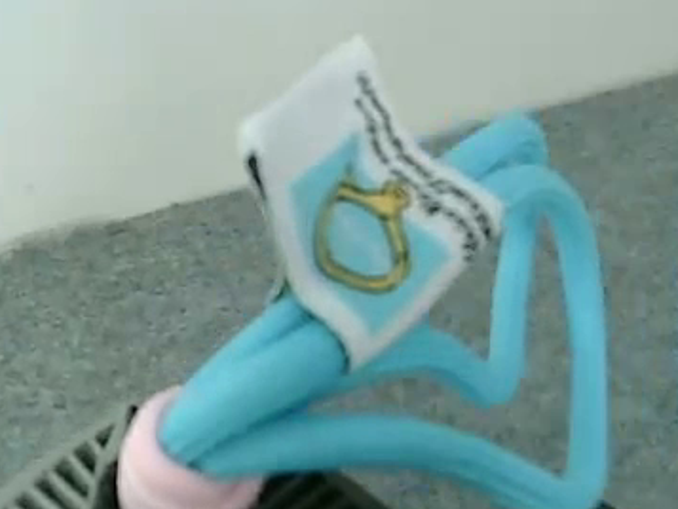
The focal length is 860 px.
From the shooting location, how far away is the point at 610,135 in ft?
1.58

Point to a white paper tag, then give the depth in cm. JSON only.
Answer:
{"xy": [371, 202], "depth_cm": 9.8}

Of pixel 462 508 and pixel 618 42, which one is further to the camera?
pixel 618 42

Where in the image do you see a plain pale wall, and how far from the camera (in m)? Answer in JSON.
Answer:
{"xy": [21, 21], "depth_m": 0.376}

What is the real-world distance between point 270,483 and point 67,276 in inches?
13.24

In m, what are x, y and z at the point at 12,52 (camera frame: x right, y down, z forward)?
(-0.149, -0.093, 0.384)

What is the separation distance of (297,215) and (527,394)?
312 mm

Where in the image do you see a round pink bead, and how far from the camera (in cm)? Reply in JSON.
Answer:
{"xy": [173, 487], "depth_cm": 10.0}

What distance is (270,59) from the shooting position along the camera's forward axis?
1.454 feet

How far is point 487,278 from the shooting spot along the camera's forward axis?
42.1 cm

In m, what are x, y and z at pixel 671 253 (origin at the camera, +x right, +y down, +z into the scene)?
(0.158, 0.000, 0.434)

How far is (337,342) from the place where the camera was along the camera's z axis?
97mm

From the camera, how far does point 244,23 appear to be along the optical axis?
421 mm

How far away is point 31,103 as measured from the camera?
1.337ft

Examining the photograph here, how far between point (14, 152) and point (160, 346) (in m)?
0.13

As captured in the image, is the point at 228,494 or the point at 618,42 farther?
the point at 618,42

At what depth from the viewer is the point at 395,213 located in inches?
3.92

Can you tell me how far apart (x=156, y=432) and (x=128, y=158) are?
14.45 inches

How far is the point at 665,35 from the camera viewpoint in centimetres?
53.8

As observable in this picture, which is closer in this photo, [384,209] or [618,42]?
[384,209]
